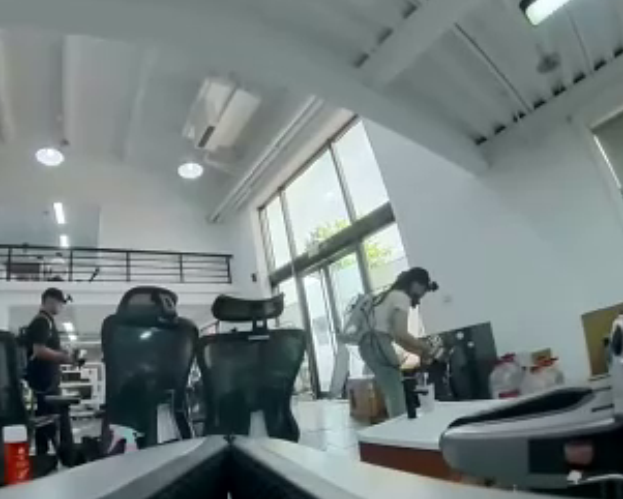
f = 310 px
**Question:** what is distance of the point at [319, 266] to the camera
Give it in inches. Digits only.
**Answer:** 216.6

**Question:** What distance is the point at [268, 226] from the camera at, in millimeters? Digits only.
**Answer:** 6758

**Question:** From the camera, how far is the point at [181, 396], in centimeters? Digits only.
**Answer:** 121.3

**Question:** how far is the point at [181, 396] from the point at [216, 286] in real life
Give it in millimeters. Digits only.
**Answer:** 5273

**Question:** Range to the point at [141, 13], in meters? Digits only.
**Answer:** 1.139

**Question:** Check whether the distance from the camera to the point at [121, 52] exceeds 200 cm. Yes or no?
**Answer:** Yes

